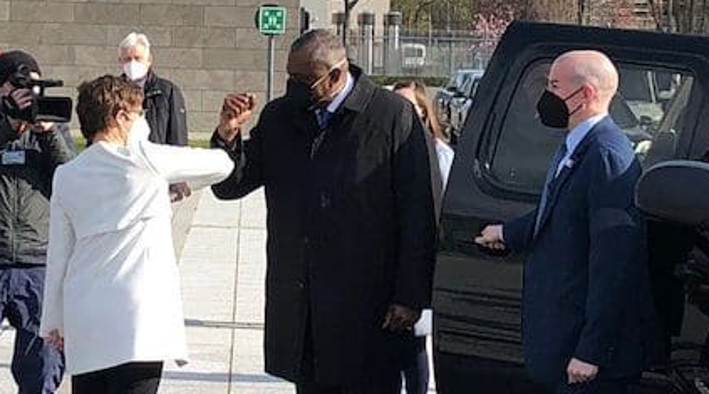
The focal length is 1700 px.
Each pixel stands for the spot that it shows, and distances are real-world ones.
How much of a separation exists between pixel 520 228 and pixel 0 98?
2468 mm

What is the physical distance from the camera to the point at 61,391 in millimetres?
9884

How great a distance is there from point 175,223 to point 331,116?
13703mm

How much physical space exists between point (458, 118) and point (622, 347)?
35.0 metres

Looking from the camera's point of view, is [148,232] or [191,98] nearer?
[148,232]

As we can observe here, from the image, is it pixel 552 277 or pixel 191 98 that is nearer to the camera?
pixel 552 277

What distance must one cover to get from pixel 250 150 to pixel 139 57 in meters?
3.41

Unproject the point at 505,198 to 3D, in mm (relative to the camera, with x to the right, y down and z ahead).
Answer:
(575, 7, 6529)

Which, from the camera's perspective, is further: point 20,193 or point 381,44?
point 381,44

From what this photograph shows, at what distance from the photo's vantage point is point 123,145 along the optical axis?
20.6 feet

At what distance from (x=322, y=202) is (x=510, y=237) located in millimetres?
886

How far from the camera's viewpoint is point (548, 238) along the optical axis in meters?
5.74

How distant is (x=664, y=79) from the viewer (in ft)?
22.3

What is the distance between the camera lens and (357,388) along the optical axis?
6.56 meters

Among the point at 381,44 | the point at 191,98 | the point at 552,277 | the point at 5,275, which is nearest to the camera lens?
the point at 552,277

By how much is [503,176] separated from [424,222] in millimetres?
362

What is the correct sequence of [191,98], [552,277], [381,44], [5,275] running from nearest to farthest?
[552,277] < [5,275] < [191,98] < [381,44]

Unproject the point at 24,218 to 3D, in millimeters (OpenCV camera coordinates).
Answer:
(-1468, 96, 7483)

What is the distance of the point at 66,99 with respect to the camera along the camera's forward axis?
23.7 feet

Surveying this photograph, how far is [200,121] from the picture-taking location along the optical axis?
37.7 meters

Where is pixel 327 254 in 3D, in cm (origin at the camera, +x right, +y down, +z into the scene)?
(-10, 22, 655)

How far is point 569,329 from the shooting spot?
222 inches

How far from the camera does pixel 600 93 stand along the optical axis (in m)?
5.76
